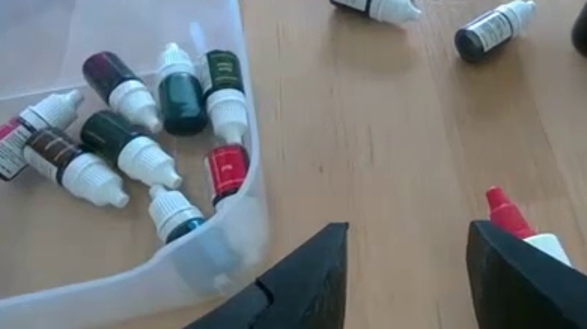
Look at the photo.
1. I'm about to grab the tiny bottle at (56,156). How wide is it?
1.7 cm
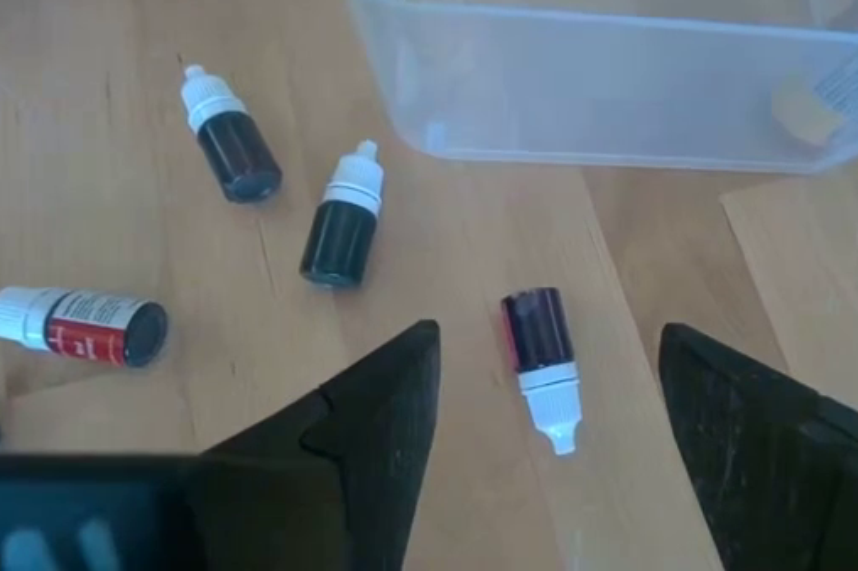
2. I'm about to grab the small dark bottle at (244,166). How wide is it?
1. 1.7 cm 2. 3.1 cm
1.
